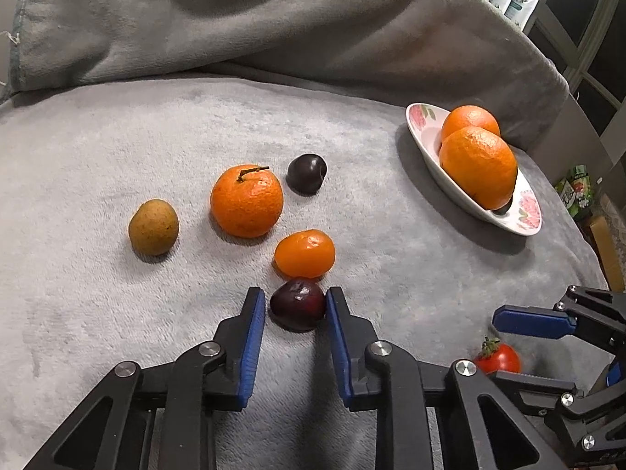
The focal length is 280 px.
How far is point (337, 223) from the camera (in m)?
0.166
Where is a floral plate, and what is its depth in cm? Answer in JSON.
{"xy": [521, 219], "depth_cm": 20.9}
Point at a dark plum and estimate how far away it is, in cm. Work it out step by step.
Position in the image: (299, 302)
Opposite edges: (279, 325), (318, 285)
Span in the image = √((318 − 279)² + (325 − 285)²) = 56 px
Real span ≈ 2.4 cm
Distance = focal length × real span / span in the image = 280 × 2.4 / 56 = 12.0 cm
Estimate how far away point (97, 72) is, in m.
0.184
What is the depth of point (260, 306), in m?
0.108
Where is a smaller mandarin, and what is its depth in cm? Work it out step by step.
Position in the image: (307, 254)
Opposite edges: (274, 253), (335, 253)
Span in the image = 335 − 274 = 61 px
Real span ≈ 2.9 cm
Distance = focal length × real span / span in the image = 280 × 2.9 / 61 = 13.3 cm
